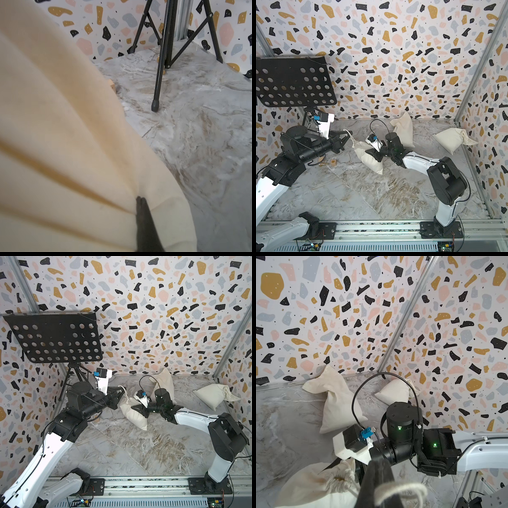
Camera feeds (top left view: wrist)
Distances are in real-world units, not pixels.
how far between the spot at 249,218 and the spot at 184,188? 0.094 m
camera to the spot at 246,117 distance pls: 0.296 m
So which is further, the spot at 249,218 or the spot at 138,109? The spot at 138,109
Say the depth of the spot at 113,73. 0.460 m
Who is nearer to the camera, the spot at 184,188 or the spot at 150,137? The spot at 184,188
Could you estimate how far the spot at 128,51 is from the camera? 0.593 m
